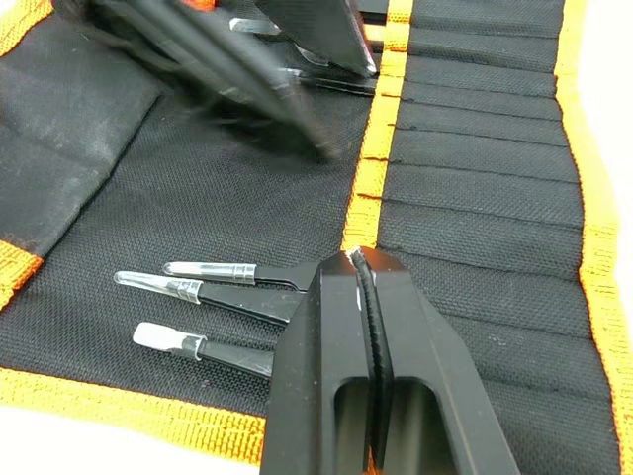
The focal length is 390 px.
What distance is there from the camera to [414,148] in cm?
13.3

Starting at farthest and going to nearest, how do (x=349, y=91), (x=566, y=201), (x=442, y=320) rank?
(x=349, y=91) > (x=566, y=201) > (x=442, y=320)

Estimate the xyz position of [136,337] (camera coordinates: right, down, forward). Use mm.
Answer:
(-48, 28, 103)

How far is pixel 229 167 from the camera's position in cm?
13.4

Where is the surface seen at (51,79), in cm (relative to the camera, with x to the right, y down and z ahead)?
(-10.7, -6.2, 15.4)

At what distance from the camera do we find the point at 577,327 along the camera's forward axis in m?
0.097

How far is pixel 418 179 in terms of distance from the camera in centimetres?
12.4

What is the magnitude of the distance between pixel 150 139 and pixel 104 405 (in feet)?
0.302

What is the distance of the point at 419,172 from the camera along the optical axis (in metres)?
0.126

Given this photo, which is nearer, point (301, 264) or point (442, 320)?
point (442, 320)

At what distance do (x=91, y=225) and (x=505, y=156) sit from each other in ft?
0.456

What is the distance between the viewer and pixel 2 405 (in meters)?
0.096

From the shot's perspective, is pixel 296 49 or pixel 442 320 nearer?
pixel 442 320

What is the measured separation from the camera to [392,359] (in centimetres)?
5.9

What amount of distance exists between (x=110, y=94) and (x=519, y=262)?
0.157m

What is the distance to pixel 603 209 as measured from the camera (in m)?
0.113

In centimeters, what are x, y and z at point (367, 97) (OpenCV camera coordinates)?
(2.0, -5.4, 15.2)

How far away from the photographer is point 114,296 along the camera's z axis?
0.110 metres

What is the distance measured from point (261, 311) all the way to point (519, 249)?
7.4 cm

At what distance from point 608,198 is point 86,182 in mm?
169

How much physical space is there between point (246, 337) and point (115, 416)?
0.119 feet

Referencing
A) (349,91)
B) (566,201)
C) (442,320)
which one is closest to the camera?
(442,320)

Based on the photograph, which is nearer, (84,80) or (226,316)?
(226,316)
